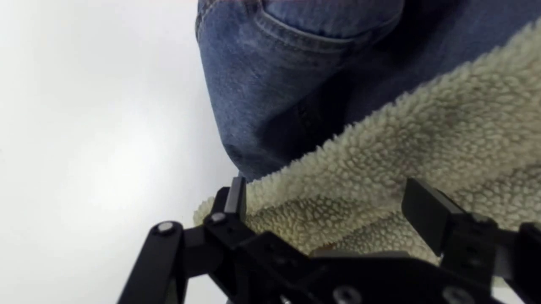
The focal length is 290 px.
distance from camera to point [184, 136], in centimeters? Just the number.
32.7

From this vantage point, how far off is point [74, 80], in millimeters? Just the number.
367

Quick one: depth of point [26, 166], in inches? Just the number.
16.7

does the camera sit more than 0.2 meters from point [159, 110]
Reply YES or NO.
YES

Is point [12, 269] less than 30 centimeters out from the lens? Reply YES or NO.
NO

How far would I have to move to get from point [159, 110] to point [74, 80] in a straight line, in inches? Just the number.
5.2

